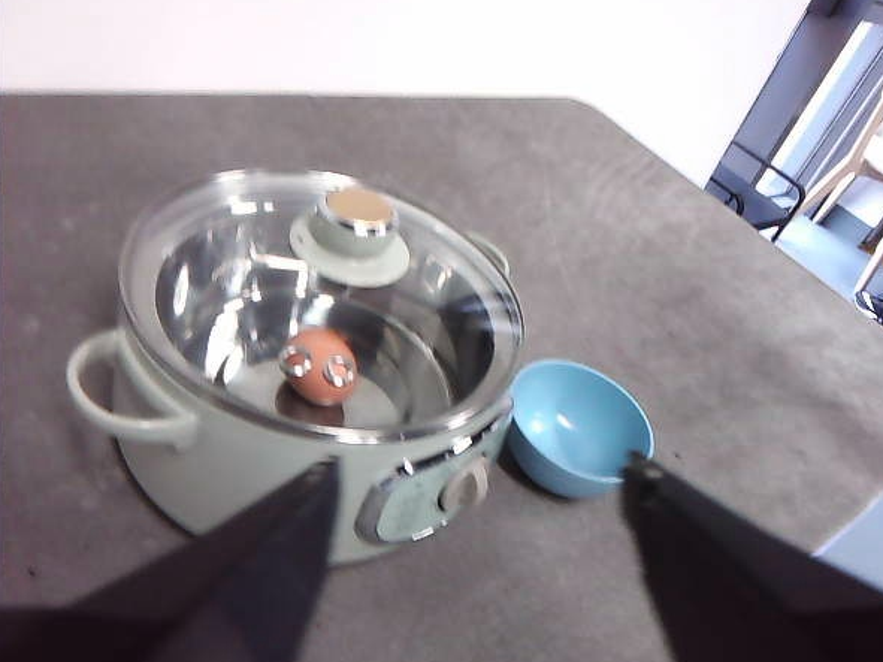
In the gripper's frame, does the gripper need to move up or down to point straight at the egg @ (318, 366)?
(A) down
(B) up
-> (A)
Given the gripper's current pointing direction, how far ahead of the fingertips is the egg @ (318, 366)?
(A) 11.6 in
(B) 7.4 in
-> (A)
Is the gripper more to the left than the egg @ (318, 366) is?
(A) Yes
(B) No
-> (B)
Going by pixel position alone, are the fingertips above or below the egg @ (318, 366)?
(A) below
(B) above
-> (A)
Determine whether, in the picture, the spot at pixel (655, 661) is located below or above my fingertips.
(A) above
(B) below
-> (B)
